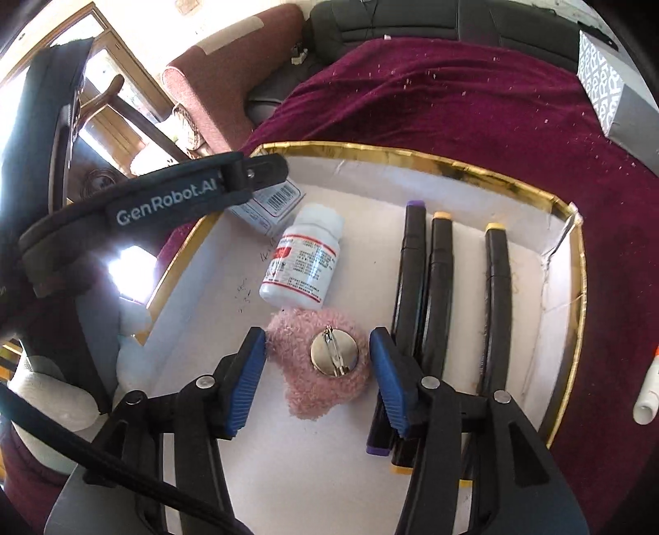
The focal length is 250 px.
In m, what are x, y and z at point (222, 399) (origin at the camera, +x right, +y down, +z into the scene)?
(-0.030, 0.041, 0.069)

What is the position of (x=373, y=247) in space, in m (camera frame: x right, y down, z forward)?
(0.032, -0.013, 0.143)

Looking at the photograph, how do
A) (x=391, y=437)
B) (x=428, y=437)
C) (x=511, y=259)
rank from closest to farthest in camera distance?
(x=428, y=437), (x=391, y=437), (x=511, y=259)

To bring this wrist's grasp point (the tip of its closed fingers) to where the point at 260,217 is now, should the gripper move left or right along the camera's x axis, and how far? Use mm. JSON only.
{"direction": "left", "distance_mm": 34}

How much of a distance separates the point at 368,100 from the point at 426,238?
161mm

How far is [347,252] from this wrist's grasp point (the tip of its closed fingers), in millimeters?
53

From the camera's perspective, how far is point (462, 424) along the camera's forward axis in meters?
0.062

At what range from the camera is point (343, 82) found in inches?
10.00

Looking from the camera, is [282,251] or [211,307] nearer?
[282,251]

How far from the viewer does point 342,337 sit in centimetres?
10.7

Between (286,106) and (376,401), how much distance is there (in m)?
0.310

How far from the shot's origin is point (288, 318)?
0.113 meters

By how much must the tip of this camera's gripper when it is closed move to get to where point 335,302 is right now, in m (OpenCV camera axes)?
(0.009, -0.019, 0.007)

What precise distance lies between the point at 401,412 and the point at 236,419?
0.171 feet

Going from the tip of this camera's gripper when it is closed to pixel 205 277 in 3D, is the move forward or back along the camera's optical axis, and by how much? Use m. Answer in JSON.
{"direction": "forward", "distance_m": 0.038}

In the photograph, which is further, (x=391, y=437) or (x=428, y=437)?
(x=391, y=437)

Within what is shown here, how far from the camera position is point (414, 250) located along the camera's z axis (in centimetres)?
12.3

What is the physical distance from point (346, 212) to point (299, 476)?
159 millimetres

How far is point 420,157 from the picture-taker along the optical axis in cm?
11.9

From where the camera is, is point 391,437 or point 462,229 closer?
point 391,437

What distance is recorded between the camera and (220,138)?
100.9 cm

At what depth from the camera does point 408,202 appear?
140mm

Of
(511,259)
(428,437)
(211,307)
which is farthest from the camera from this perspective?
(211,307)

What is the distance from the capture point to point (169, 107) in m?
2.018

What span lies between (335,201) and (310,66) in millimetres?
1232

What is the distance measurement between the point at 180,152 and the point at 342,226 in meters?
0.556

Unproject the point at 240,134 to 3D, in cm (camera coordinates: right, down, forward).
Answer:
(-37.0, -65.2, 105.9)
